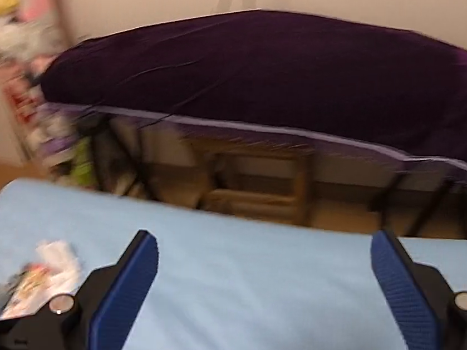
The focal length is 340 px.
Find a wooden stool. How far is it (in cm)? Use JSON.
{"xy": [210, 152], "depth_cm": 93.0}
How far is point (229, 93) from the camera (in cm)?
64.7
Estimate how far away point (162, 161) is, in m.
1.280
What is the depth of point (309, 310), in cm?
42.3
